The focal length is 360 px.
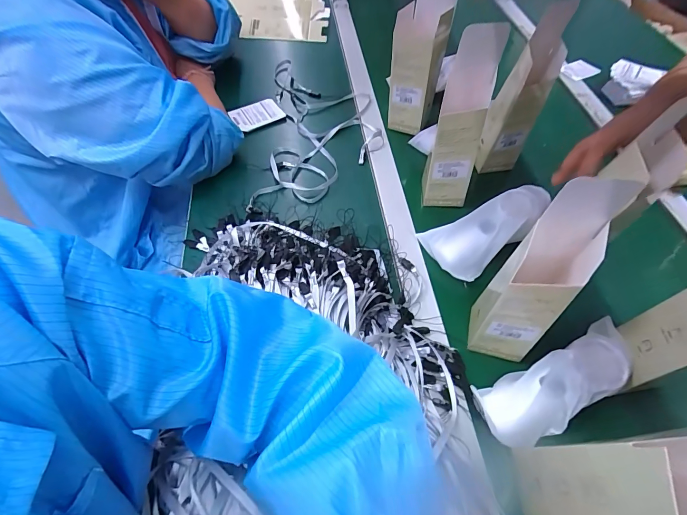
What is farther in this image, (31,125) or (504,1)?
(504,1)

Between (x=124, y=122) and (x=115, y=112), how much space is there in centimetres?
1.5

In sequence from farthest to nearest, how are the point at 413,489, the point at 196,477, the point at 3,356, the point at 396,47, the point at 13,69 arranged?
the point at 396,47
the point at 13,69
the point at 196,477
the point at 413,489
the point at 3,356

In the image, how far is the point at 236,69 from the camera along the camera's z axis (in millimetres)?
890

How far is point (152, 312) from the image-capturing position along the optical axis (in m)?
0.28

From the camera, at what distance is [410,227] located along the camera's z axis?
0.59 meters

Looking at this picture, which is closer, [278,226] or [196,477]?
[196,477]

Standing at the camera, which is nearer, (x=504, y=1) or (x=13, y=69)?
(x=13, y=69)

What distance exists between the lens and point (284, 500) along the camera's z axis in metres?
0.24

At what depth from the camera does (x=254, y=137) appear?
2.168 ft

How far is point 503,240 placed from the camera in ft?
1.63

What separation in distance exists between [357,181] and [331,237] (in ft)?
0.42

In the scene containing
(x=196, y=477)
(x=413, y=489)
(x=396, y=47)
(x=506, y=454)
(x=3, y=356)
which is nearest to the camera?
(x=3, y=356)

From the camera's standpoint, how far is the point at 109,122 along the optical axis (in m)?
0.50

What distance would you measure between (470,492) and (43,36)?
736mm

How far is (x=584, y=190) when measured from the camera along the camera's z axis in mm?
289

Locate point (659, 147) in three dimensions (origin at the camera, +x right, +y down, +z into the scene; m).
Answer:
(0.355, -0.124, 0.405)

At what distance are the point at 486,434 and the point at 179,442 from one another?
0.33 m

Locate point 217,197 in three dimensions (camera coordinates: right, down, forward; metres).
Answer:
(-0.203, -0.097, 0.579)

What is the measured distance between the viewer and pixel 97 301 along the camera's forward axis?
0.826 ft

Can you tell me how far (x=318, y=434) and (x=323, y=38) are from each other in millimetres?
944

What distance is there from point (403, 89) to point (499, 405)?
50.9 cm

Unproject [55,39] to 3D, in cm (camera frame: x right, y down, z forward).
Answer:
(-38.0, -28.8, 47.3)
